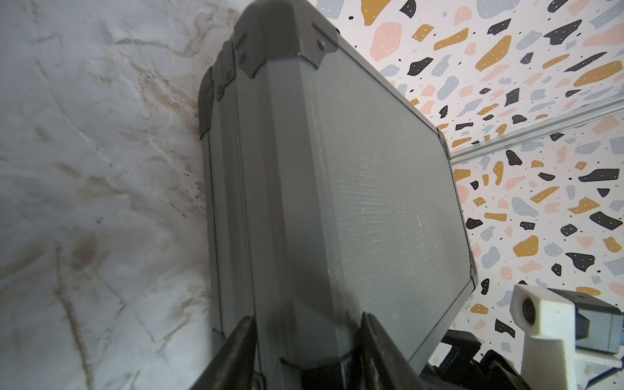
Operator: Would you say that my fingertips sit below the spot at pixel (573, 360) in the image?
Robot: No.
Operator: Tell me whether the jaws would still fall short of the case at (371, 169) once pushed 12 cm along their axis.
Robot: No.
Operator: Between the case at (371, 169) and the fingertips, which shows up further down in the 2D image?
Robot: The fingertips.
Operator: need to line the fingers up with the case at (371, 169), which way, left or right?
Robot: right
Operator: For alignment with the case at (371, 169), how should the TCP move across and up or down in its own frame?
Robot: Right by 3.7 cm, up by 4.6 cm.
